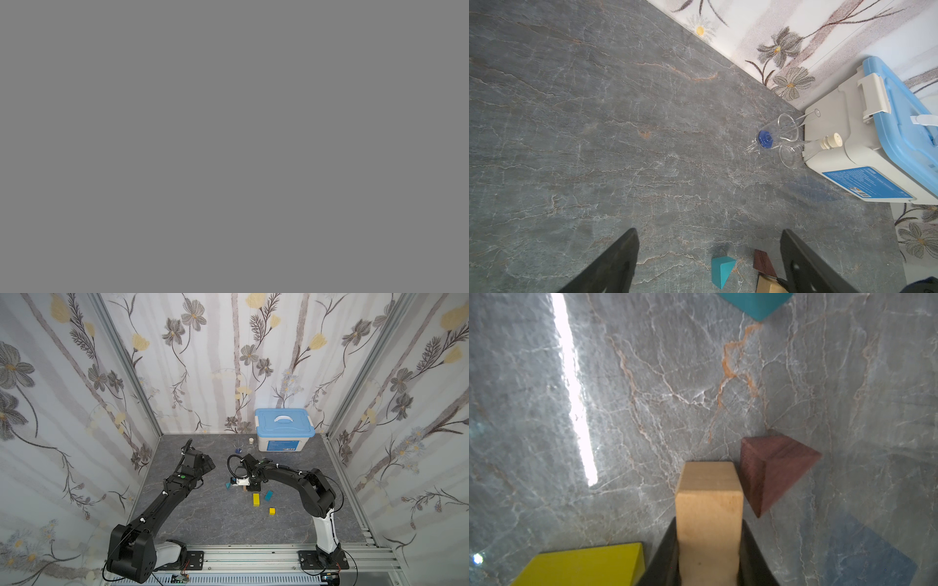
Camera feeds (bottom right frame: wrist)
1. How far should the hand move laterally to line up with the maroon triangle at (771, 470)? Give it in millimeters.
Best guess: 28 mm to the right.
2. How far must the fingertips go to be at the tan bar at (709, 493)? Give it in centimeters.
About 3.8 cm straight-line.
